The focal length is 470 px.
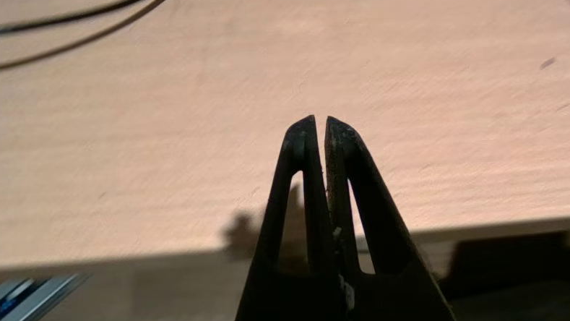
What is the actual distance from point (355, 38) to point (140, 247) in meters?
0.177

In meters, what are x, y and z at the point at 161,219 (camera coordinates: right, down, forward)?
(-0.064, 0.031, 0.246)

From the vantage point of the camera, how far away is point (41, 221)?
0.246 metres

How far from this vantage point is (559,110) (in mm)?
273

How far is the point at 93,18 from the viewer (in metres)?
0.301

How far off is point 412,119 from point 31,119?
21.8 centimetres

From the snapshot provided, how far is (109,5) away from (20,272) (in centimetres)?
17.1

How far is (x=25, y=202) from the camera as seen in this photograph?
0.818 ft

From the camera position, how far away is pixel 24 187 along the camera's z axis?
0.252m

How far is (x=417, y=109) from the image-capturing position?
0.272m

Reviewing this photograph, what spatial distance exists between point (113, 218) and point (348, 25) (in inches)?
7.17

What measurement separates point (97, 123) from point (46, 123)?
2.9 cm

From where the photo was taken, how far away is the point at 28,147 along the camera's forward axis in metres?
0.261

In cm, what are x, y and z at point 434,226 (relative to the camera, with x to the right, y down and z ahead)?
(7.7, 3.4, 24.3)

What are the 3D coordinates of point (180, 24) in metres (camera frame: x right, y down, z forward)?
(-0.066, -0.086, 0.298)

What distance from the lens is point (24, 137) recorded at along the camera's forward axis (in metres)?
0.264

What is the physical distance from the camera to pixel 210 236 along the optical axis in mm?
244
